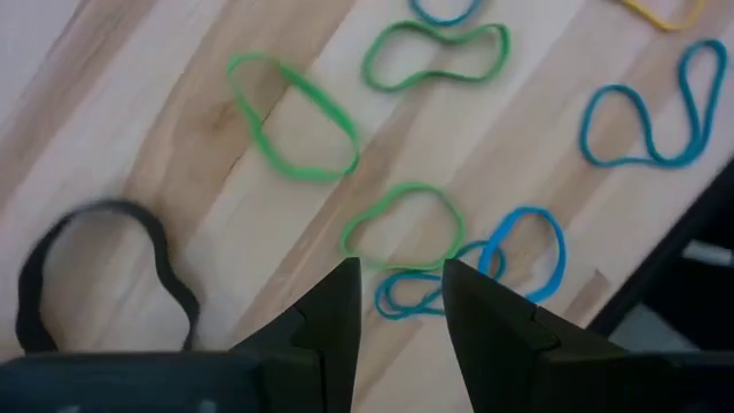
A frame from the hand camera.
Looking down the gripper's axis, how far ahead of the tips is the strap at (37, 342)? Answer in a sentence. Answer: Only counting the approach direction, the strap at (37, 342) is forward of the fingertip plane by 5.0 cm.
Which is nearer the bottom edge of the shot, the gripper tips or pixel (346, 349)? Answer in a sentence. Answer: Pixel (346, 349) is nearer the bottom of the shot than the gripper tips.
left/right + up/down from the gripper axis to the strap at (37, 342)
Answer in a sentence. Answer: The gripper should go 17.3 cm to the left and 6.7 cm down.
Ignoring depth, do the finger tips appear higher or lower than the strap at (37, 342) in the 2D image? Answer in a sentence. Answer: The finger tips are higher in the 2D image.
